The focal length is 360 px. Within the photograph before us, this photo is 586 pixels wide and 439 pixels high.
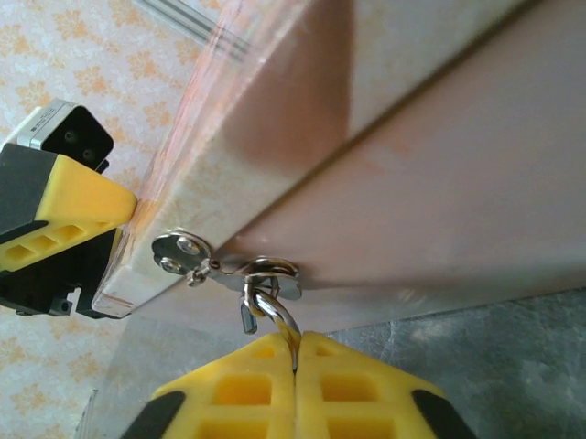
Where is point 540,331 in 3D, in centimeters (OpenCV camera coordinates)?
(5.7, 2.7, 8.3)

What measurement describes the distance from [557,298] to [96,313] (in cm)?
23.8

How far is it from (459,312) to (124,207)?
14.8 cm

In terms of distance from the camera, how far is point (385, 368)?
0.236 ft

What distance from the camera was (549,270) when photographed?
0.242 ft

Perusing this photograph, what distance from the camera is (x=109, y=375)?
23.63 inches

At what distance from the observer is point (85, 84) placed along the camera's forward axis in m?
0.636

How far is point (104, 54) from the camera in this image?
2.113 feet

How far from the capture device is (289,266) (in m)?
0.091

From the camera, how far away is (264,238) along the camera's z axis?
81 mm

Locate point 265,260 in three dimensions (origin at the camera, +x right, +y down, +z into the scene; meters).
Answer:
(-0.008, 0.011, 0.090)

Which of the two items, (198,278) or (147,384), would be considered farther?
(147,384)

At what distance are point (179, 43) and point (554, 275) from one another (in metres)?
0.769

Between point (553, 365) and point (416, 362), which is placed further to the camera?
point (416, 362)

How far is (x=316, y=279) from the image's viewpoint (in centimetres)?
9.8

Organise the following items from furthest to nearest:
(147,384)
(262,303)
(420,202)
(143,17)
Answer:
(143,17)
(147,384)
(262,303)
(420,202)

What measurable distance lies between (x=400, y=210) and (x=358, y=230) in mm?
11
